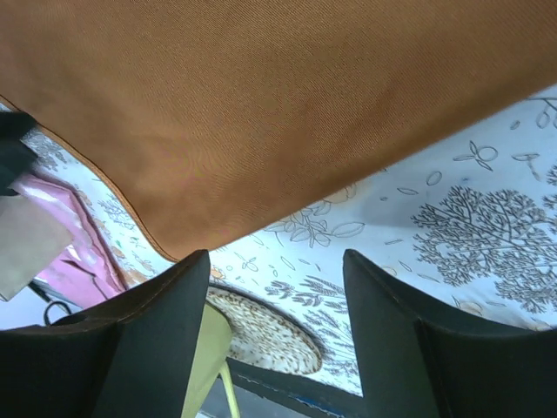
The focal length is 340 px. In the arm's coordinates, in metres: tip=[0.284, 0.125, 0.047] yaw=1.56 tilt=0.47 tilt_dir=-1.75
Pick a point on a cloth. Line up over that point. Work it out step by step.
Cloth: at (223, 115)
Where the gripper would land: (302, 214)
Error right in the picture ≈ -0.044 m
Error up in the picture ≈ 0.040 m
Picture right, in the arm's axes = (cos(yaw), sin(yaw)) = (cos(1.56), sin(1.56)) = (0.011, 1.000)
Picture up, in the arm's axes = (-sin(yaw), cos(yaw)) = (-1.000, 0.011)
Move = error right × picture right + error up × picture up = -0.044 × (0.011, 1.000) + 0.040 × (-1.000, 0.011) = (-0.040, -0.044) m
New position = tip + move = (0.284, 0.125) + (-0.040, -0.044) = (0.244, 0.081) m
Distance to move = √((-0.040)² + (-0.044)²) = 0.059 m
Lined up to begin with (within 0.02 m)? 0.059 ≥ 0.02, so no
